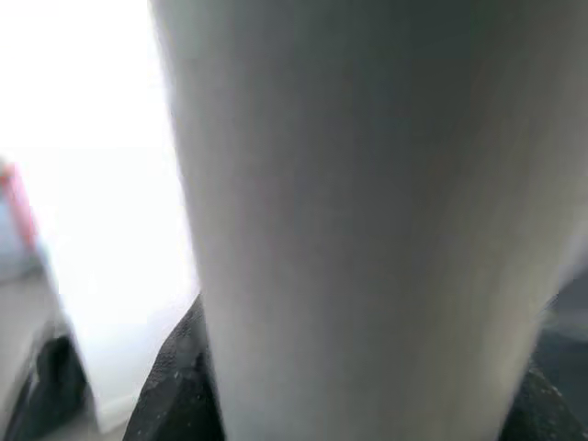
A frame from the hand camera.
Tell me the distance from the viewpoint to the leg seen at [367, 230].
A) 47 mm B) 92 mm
A
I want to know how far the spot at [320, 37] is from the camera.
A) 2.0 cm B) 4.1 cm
B
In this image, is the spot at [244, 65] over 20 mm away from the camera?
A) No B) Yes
B
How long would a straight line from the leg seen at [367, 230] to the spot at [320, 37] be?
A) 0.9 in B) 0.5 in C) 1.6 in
A
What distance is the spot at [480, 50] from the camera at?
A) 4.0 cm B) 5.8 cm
A
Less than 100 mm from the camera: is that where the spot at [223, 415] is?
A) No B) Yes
B
